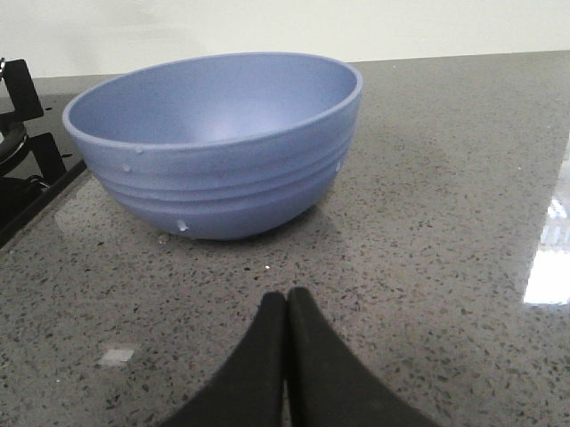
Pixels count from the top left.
1. Width across the blue bowl located at (x=215, y=143), please.
about 122 mm
2. Let me know the depth of the speckled counter located at (x=427, y=223).
about 237 mm
3. Quick check: how far is the blue bowl located at (x=215, y=143) from the speckled counter located at (x=427, y=223)?
about 130 mm
